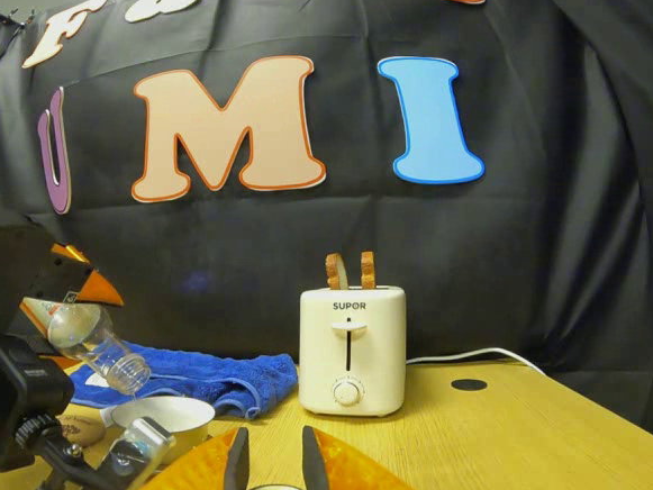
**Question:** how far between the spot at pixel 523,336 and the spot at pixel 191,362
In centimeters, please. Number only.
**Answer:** 58.8

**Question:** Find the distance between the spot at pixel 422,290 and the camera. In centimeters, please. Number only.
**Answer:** 60.3

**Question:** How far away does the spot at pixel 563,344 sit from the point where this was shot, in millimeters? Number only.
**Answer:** 571

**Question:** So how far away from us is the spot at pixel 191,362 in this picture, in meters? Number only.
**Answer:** 0.489

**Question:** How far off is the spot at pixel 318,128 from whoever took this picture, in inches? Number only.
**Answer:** 24.5

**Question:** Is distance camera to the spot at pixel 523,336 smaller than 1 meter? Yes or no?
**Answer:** yes

